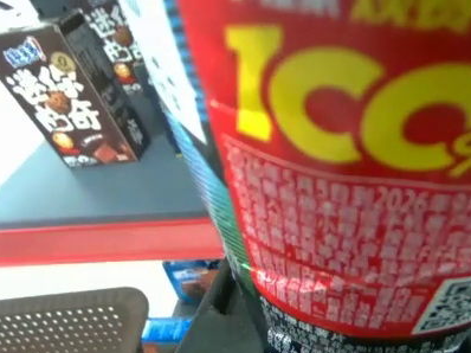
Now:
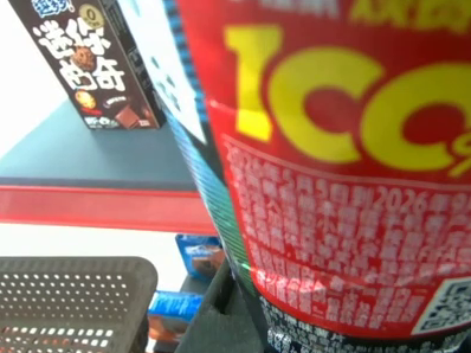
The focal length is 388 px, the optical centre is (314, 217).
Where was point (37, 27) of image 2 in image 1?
[10, 77]
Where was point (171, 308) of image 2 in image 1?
[164, 334]
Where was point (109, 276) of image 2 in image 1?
[101, 308]
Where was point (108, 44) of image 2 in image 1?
[81, 87]
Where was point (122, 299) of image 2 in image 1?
[115, 329]
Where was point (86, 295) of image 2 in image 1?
[80, 329]
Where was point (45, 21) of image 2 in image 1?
[18, 71]
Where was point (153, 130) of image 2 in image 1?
[131, 164]
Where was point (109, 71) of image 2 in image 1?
[84, 112]
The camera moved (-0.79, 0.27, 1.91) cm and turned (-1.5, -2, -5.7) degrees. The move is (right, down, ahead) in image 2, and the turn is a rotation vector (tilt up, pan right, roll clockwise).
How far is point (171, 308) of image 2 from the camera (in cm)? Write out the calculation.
Match in image 1: (164, 334)
Lens distortion: small
Without the rotation = (164, 334) rotated by (1.5, 2, 5.7) degrees = (170, 307)
Parallax in x = 170 - 171 = -1 px, too small to triangulate
Depth ≈ 60.1 cm
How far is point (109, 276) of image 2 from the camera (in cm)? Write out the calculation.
Match in image 1: (101, 308)
Lens distortion: small
Without the rotation = (101, 308) rotated by (1.5, 2, 5.7) degrees = (112, 275)
Parallax in x = 112 - 109 = 3 px, too small to triangulate
Depth ≈ 35.8 cm
